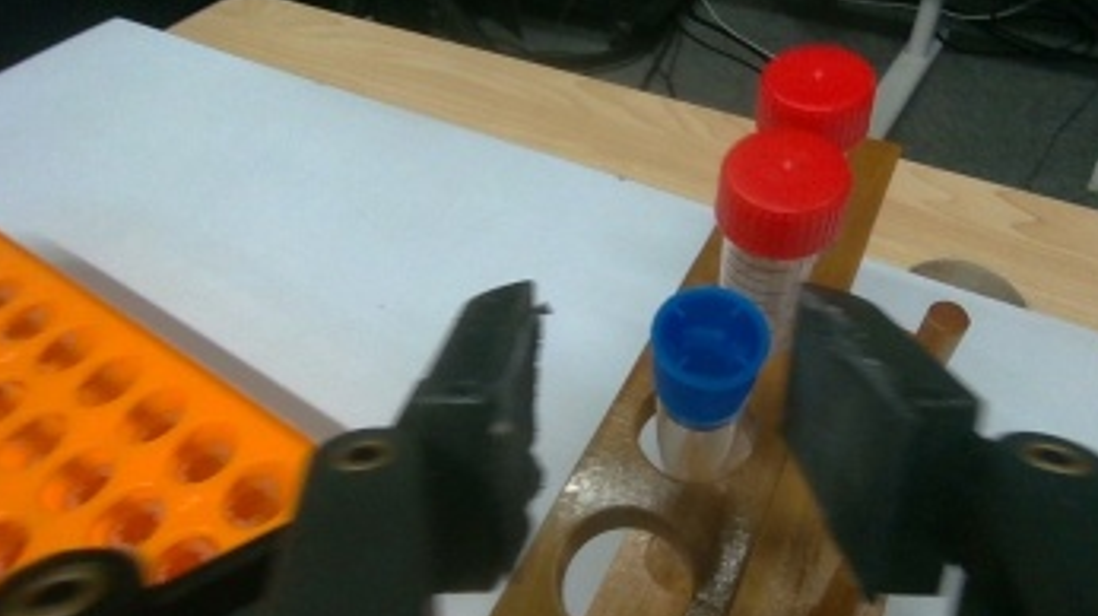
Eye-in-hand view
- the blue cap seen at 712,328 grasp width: 1.5 cm.
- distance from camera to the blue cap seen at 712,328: 9.7 cm.
